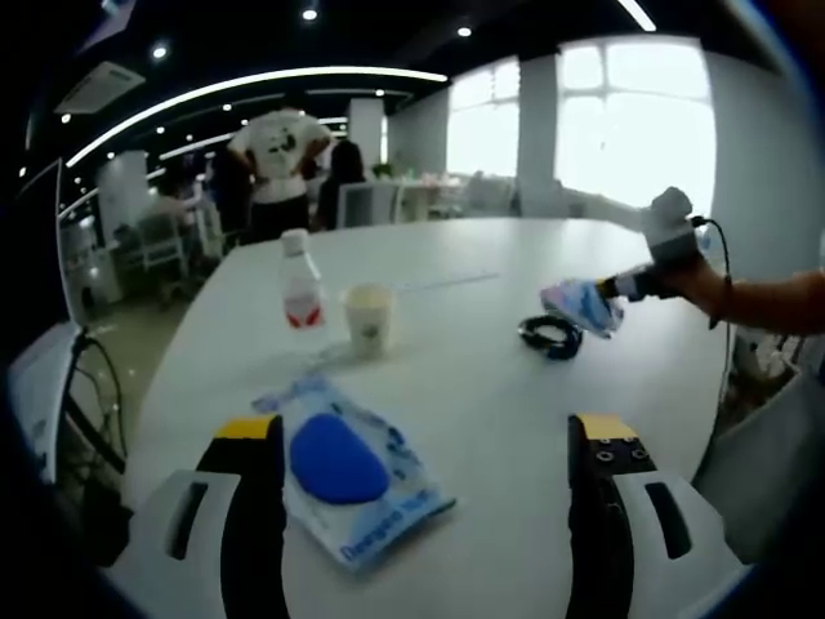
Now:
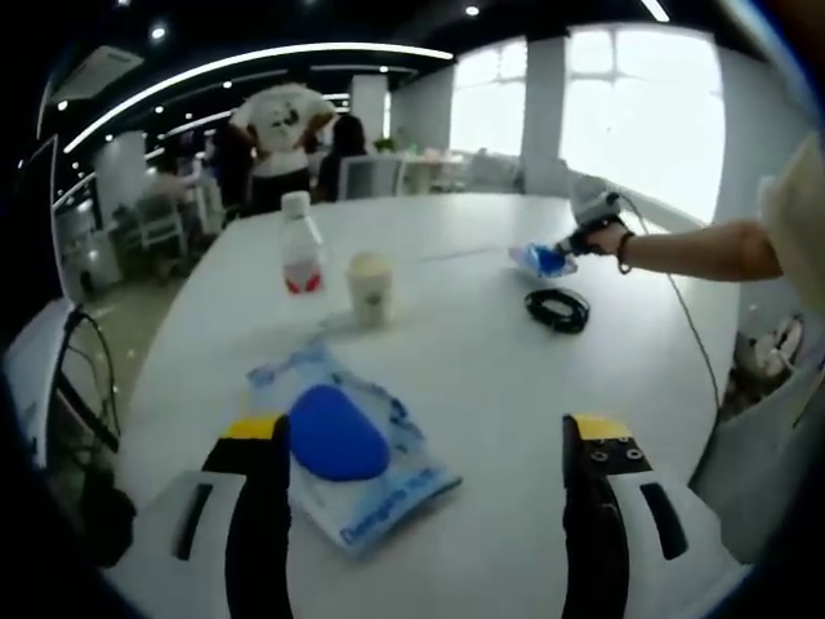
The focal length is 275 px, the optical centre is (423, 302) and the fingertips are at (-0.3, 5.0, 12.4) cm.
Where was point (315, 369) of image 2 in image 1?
[316, 398]
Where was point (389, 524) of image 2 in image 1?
[386, 542]
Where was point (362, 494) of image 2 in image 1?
[361, 515]
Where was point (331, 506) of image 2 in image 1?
[333, 527]
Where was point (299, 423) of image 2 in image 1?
[301, 450]
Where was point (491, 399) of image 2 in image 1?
[486, 426]
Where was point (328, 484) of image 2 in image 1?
[329, 507]
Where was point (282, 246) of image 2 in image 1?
[282, 277]
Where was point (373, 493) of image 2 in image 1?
[371, 514]
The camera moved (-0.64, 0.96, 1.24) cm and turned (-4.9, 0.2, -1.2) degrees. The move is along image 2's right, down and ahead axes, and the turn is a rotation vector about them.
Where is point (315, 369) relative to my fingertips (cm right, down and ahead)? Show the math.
Same point in image 1: (316, 398)
Lens distortion: small
With the camera's turn undone = (316, 398) rotated by (4.9, -0.2, 1.2) degrees = (316, 370)
Disparity in x = 316 - 315 = 1 px, too small to triangulate
Estimated depth ≈ 26.1 cm
Right of the camera ≈ -11.1 cm
Down from the camera ≈ 6.9 cm
From the fingertips = (right, down, depth) - fingertips = (-11.1, 6.9, 26.1) - (-0.3, 5.0, 12.4) = (-10.8, 1.9, 13.7) cm
Is that point where the fingertips would close? no
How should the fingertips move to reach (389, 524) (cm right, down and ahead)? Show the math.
Same point in image 1: (386, 542)
Lens distortion: too large to triangulate
Estimated depth ≈ 13.2 cm
Right of the camera ≈ -2.1 cm
Down from the camera ≈ 14.2 cm
From the fingertips = (right, down, depth) - fingertips = (-2.1, 14.2, 13.2) - (-0.3, 5.0, 12.4) = (-1.8, 9.2, 0.8) cm
Is that point where the fingertips would close? no
